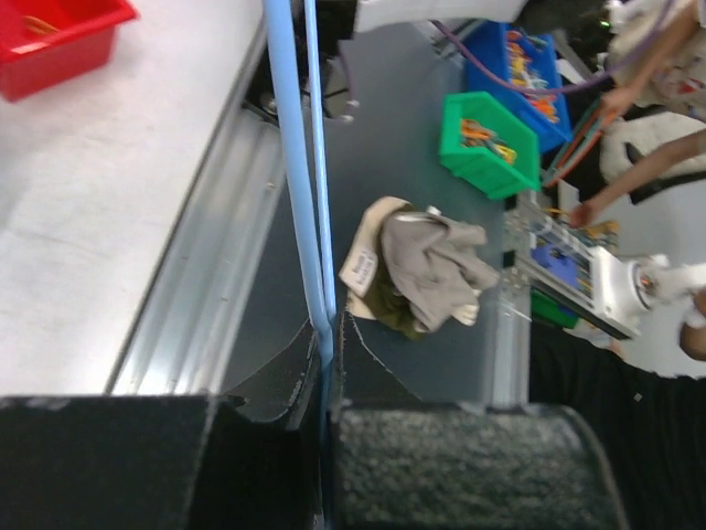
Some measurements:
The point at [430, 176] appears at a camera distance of 0.68 m.
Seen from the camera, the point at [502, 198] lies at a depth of 0.79 m.
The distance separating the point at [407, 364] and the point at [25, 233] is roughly 0.43 m.
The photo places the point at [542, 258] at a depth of 0.82 m.
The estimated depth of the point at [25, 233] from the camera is 0.35 m.
